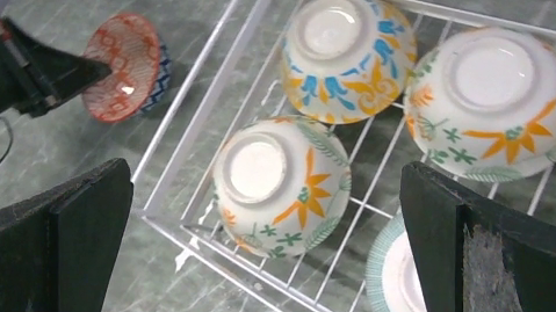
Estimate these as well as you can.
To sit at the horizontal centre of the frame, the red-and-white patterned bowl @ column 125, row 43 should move right.
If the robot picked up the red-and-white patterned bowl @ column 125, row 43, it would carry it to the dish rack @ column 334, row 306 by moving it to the right in the frame.
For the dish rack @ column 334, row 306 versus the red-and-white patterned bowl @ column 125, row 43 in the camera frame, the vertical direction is down.
